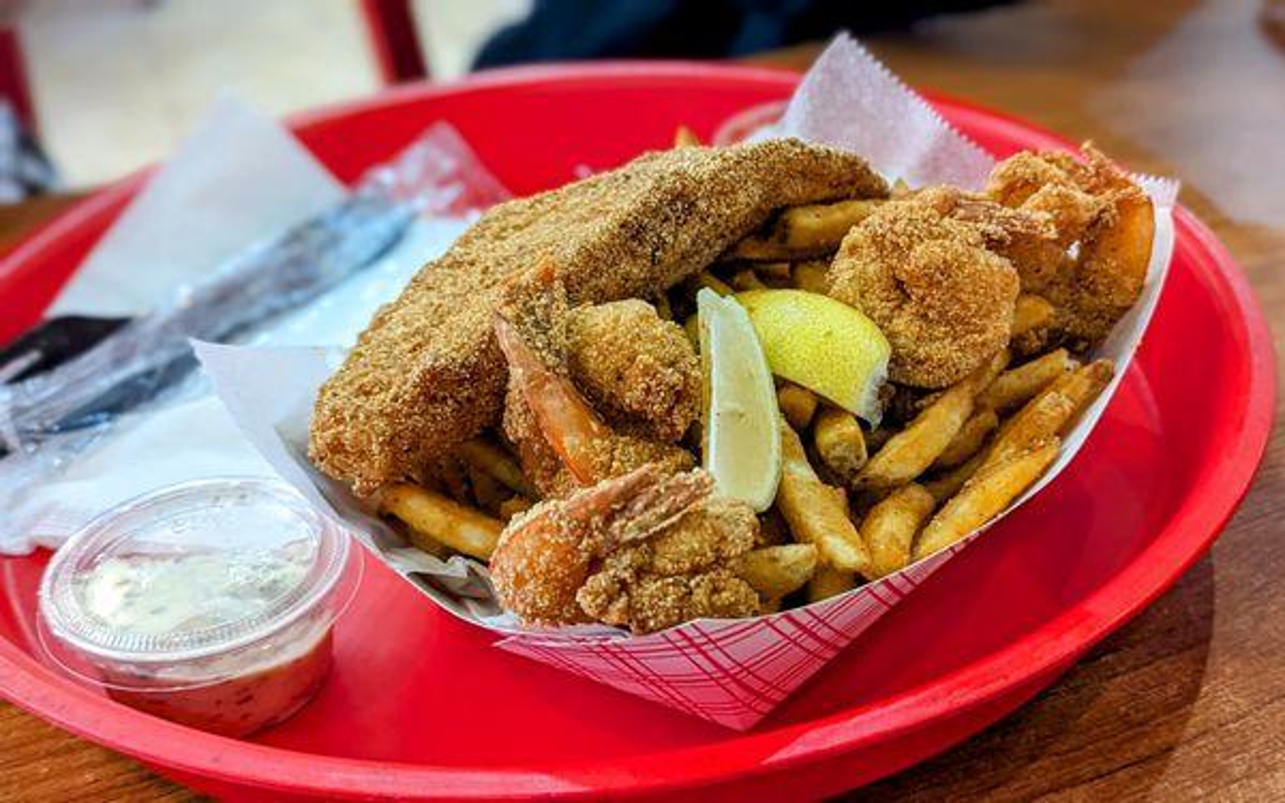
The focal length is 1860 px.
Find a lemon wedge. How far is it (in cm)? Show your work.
Pixel: (737, 405)
Edge pixels: (714, 292), (754, 510)
Size in the image = √((754 − 714)² + (510 − 292)²) = 222 px
Real size ≈ 4.8 cm
Depth = focal length × real size ÷ size in the image = 1860 × 4.8 ÷ 222 = 40.2 cm
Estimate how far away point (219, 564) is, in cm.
44.6
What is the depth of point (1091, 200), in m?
0.45
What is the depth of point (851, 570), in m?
0.39
